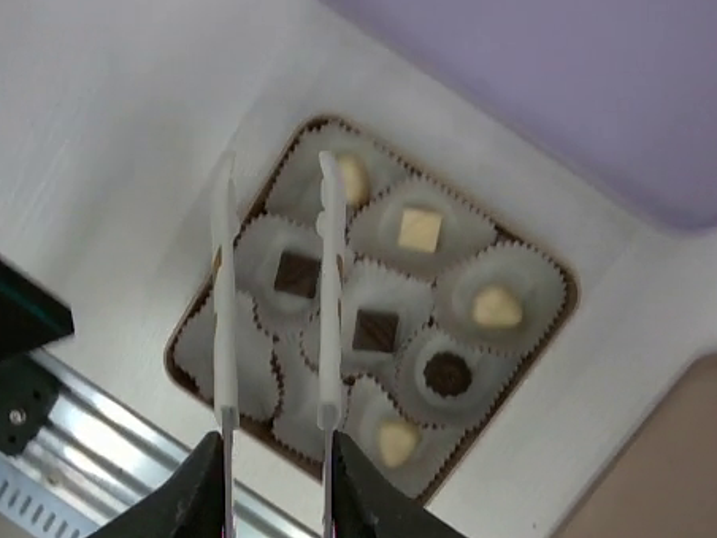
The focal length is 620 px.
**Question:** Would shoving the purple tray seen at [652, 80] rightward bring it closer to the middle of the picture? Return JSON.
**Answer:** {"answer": "no"}

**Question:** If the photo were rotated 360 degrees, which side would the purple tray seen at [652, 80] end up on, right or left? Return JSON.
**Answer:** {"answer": "right"}

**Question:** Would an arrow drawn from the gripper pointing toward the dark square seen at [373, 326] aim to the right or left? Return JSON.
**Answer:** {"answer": "right"}

